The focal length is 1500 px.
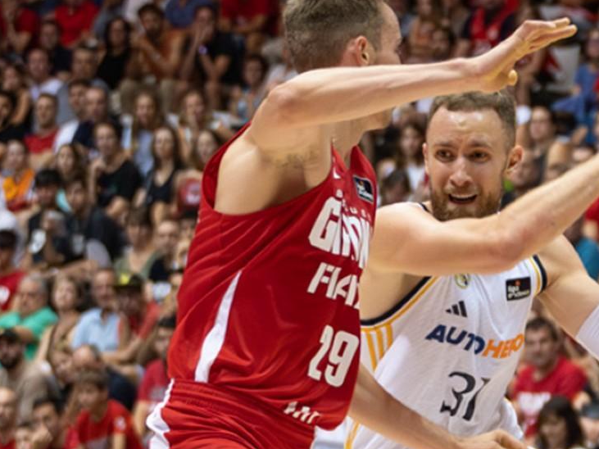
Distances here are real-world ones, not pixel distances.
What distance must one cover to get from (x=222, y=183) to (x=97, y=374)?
7296 millimetres

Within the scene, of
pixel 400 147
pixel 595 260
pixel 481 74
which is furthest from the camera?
pixel 400 147

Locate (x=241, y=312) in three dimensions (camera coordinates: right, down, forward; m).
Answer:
(-0.17, 0.26, 4.40)

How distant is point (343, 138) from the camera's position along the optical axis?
468cm

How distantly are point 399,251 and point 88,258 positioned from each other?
9.83 m

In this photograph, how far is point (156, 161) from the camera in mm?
14610

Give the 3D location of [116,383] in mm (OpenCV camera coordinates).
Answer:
(-1448, 1258, 11980)

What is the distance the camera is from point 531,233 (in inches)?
156

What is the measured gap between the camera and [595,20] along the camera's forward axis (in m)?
14.9

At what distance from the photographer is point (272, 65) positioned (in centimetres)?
1617

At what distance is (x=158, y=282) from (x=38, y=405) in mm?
1869

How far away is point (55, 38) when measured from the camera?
18.1 m

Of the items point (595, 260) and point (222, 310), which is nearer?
point (222, 310)

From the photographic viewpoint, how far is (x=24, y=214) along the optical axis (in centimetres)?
1546

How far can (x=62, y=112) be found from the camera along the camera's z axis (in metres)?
17.2

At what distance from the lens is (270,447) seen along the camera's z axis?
4447 mm

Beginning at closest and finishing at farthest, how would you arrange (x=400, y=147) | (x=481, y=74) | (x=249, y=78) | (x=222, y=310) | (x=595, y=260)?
(x=481, y=74)
(x=222, y=310)
(x=595, y=260)
(x=400, y=147)
(x=249, y=78)

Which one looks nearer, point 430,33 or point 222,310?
point 222,310

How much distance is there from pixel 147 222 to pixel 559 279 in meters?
8.71

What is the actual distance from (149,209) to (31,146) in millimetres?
3072

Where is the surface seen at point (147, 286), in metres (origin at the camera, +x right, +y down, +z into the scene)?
(-1.32, 0.54, 13.12)

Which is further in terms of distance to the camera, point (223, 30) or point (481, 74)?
point (223, 30)

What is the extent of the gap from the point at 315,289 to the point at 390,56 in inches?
30.9
